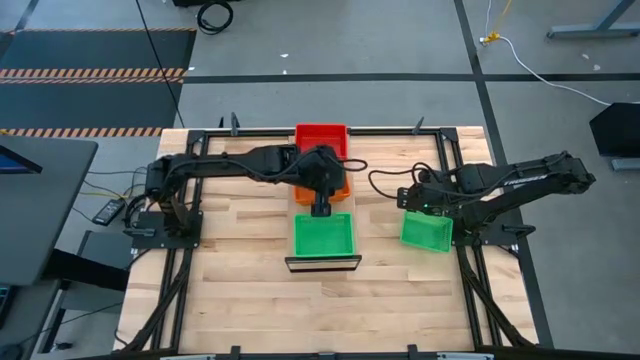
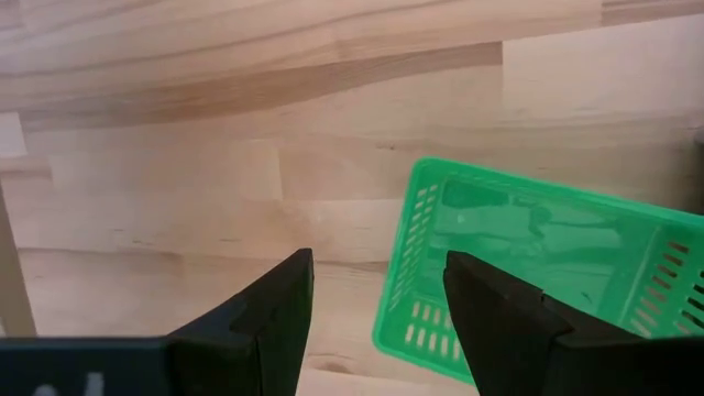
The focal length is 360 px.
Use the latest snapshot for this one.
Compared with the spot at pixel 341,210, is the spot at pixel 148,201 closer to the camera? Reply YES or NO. NO
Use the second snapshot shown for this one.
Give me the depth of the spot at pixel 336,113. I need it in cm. 24.9
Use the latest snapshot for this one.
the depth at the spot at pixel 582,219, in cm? 21.2
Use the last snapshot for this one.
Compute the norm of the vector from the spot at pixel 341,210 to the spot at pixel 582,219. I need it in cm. 15.4
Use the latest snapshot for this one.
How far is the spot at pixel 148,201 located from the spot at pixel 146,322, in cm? 11.9
